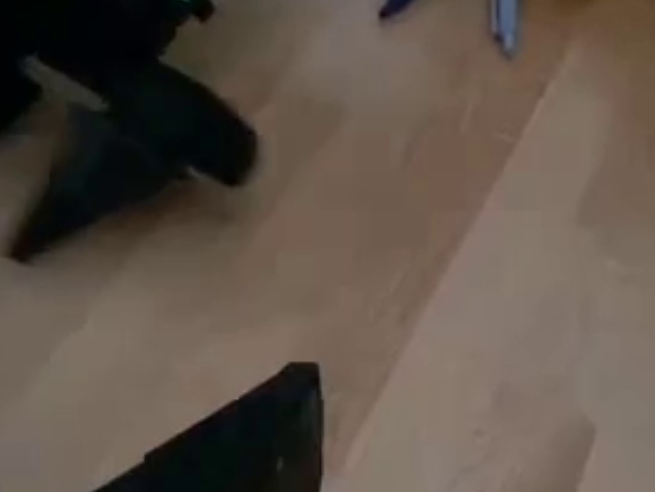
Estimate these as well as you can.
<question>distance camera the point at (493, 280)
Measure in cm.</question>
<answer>34.7 cm.</answer>
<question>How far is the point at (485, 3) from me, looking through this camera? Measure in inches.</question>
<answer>18.0 in.</answer>
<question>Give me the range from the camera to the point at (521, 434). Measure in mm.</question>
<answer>306 mm.</answer>
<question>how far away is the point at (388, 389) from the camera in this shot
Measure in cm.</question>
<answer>32.2 cm.</answer>
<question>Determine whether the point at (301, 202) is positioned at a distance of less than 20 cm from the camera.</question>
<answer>No.</answer>
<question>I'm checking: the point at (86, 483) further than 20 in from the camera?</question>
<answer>No.</answer>
